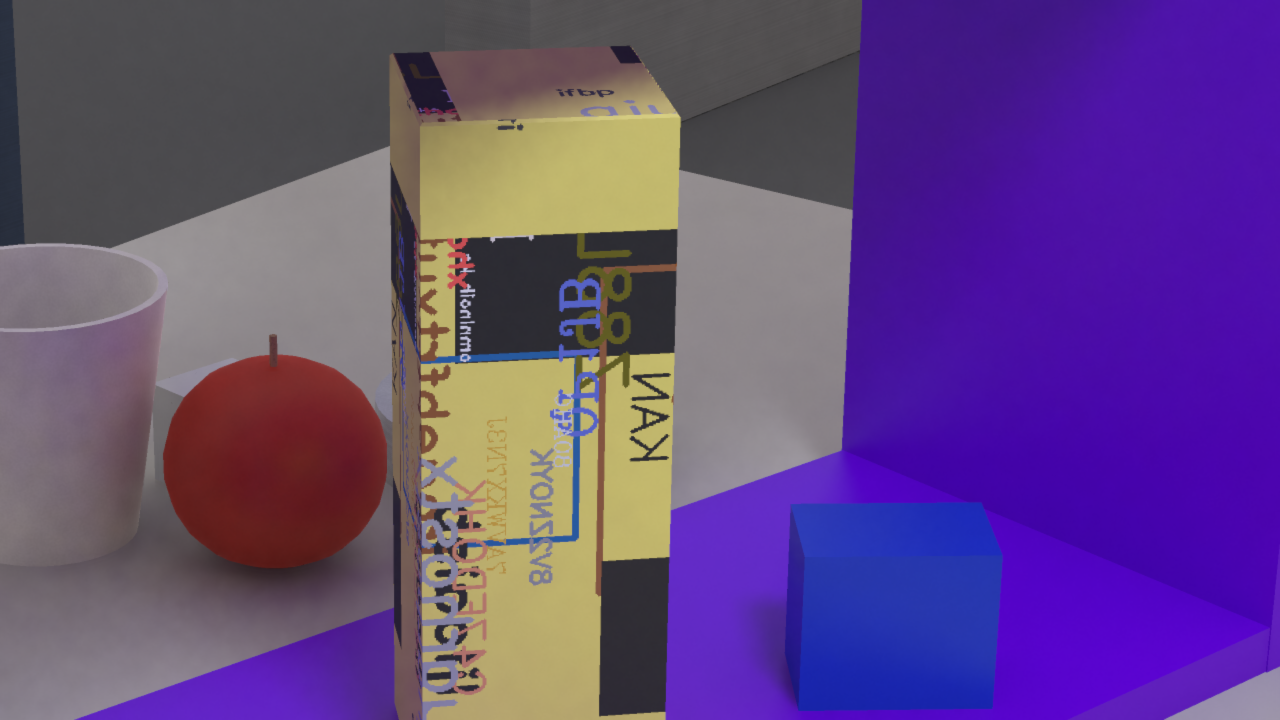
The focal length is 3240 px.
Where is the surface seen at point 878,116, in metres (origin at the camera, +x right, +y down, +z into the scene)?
(0.078, -0.079, 1.053)

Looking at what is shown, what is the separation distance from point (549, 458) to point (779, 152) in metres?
3.058

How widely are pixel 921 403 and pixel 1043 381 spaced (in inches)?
2.21

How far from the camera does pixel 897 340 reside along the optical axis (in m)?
1.070

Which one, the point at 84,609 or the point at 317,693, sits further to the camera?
the point at 84,609

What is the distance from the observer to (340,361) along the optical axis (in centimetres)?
121.2

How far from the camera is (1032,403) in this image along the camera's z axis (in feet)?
3.382

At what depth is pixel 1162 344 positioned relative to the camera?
985mm

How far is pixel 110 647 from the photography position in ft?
3.228

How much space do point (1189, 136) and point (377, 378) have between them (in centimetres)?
36.0

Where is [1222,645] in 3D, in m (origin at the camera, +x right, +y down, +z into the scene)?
(0.174, 0.085, 0.966)

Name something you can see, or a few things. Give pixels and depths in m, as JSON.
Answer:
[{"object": "box", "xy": [532, 382], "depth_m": 0.821}]

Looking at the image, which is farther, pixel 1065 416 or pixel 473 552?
pixel 1065 416

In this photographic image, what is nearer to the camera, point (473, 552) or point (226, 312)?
point (473, 552)

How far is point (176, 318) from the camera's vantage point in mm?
1251

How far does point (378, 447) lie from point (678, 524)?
0.100 m

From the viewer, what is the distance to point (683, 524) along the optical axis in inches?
41.00

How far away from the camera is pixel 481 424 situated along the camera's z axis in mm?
823
